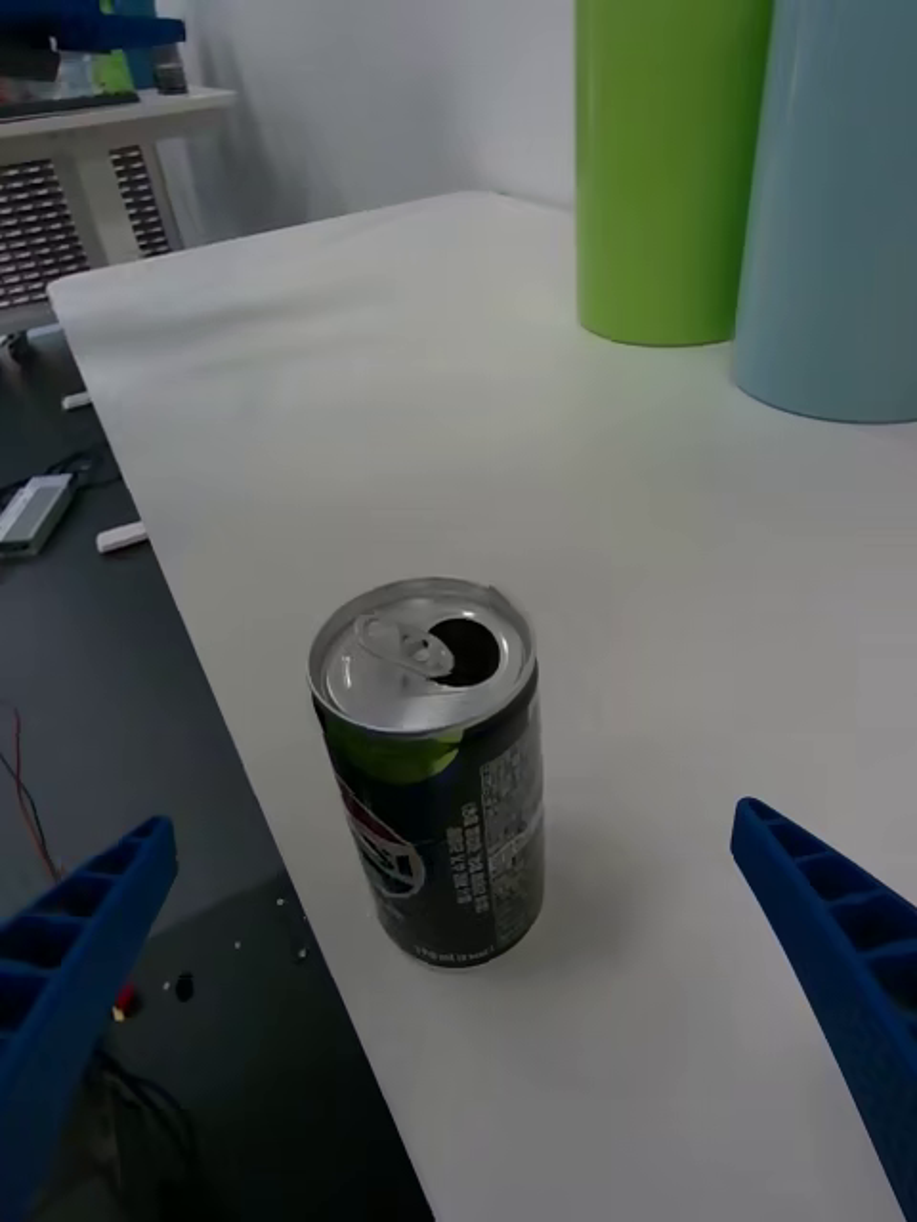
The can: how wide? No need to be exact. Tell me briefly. The estimated width of the can is 5 cm.
